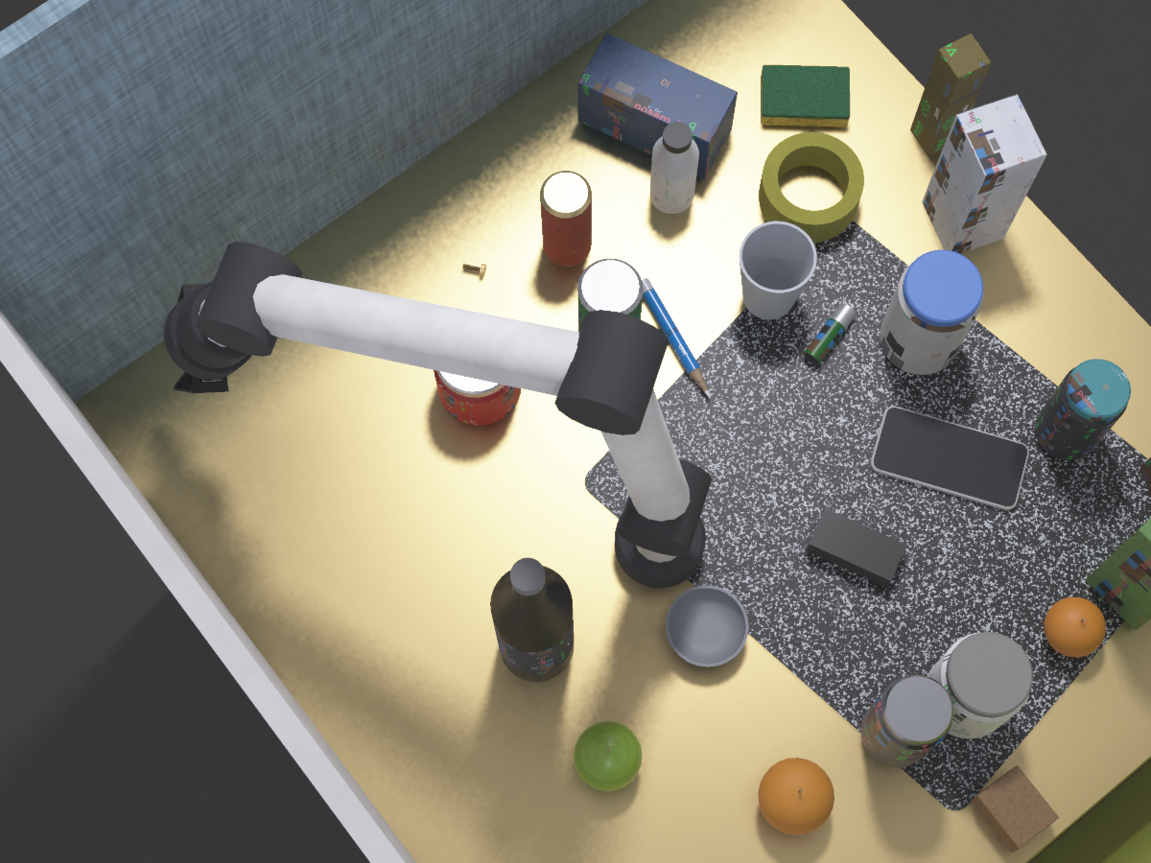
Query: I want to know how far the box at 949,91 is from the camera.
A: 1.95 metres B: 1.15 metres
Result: A: 1.95 metres
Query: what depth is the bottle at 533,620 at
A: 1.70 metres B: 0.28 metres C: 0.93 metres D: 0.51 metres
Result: A: 1.70 metres
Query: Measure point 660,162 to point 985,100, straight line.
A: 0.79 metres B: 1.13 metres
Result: B: 1.13 metres
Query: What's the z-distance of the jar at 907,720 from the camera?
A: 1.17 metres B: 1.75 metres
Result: B: 1.75 metres
